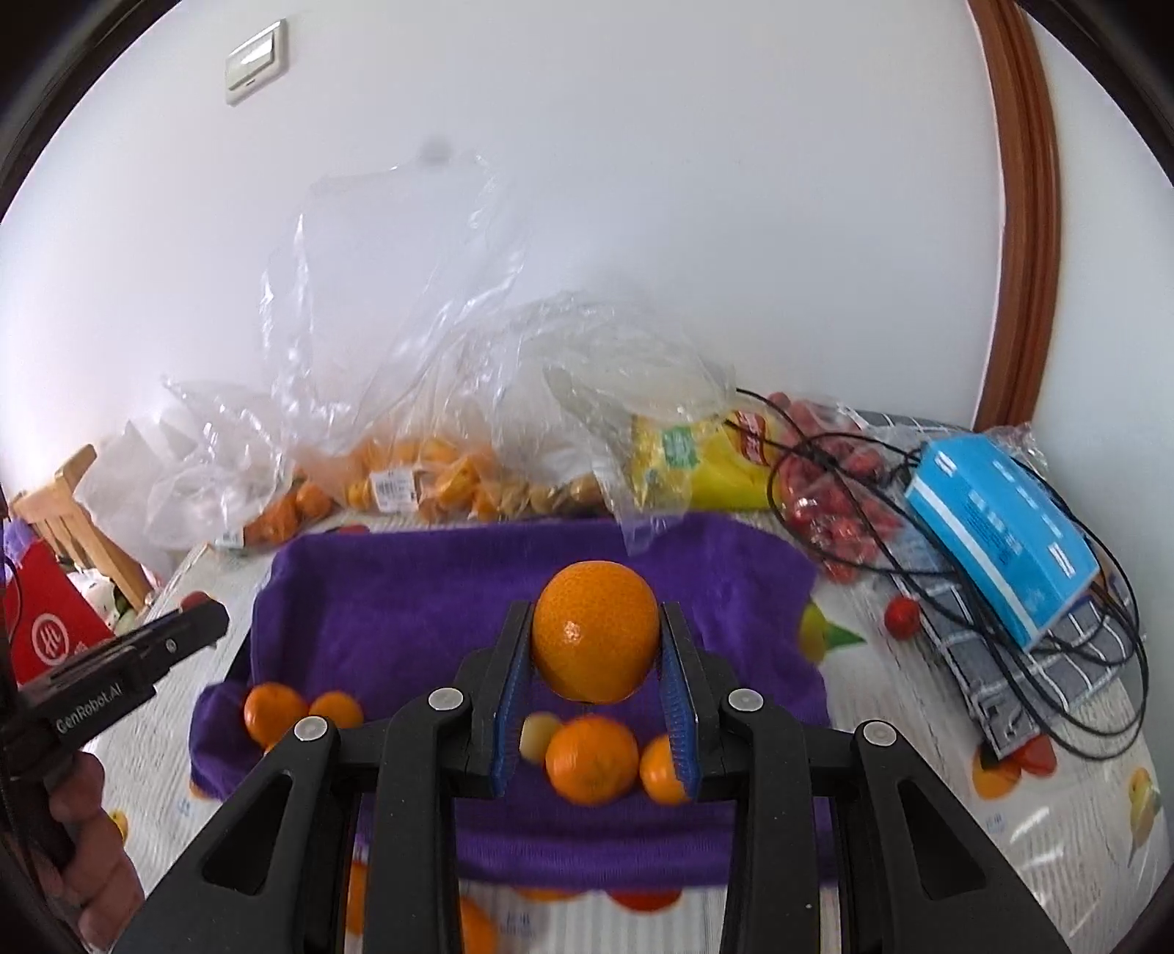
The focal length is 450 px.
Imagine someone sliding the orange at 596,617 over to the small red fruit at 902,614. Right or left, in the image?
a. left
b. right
b.
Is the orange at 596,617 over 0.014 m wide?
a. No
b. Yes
b.
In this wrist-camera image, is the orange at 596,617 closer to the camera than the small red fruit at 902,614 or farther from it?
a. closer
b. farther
a.
